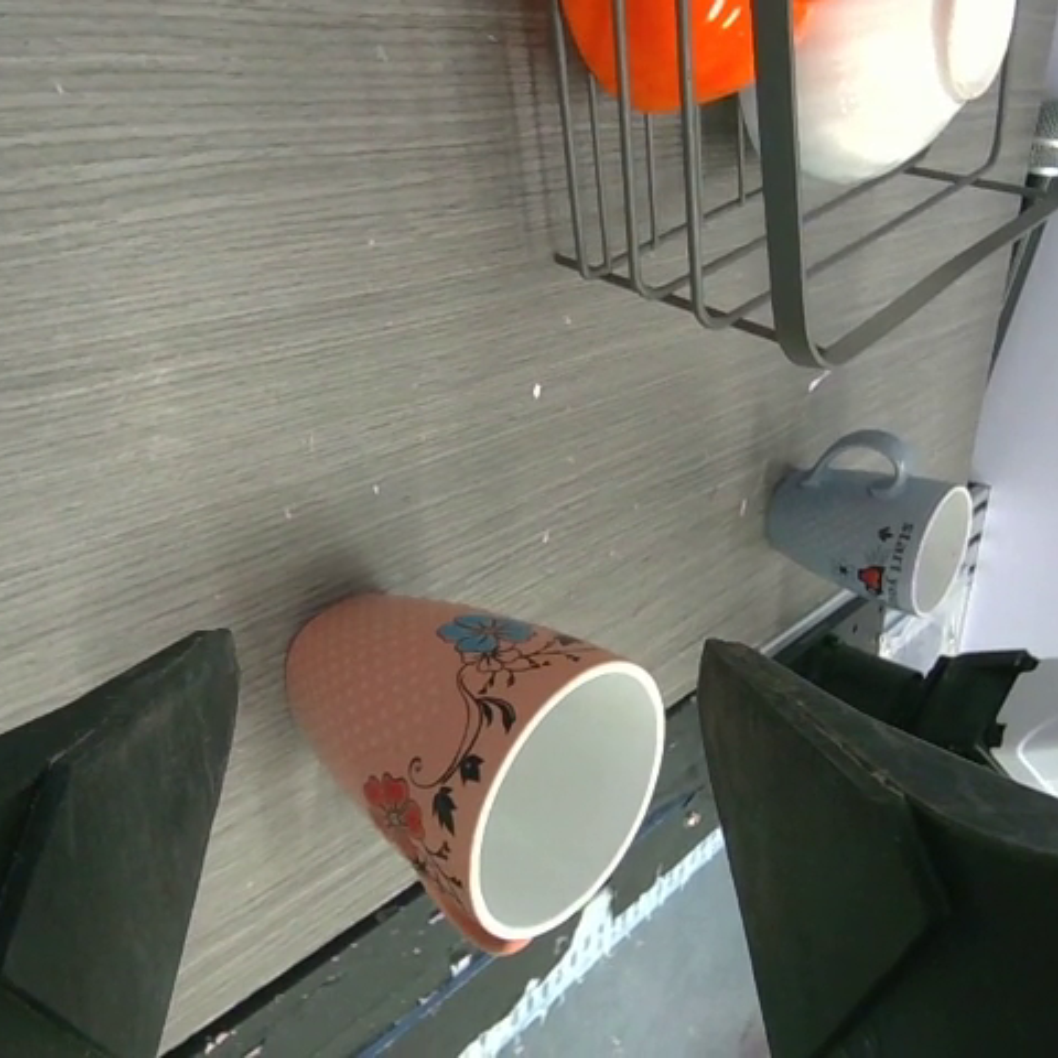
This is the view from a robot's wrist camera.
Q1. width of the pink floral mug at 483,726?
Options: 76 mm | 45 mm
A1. 76 mm

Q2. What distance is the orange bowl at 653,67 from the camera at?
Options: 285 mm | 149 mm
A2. 285 mm

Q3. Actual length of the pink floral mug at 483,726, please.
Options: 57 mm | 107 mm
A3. 107 mm

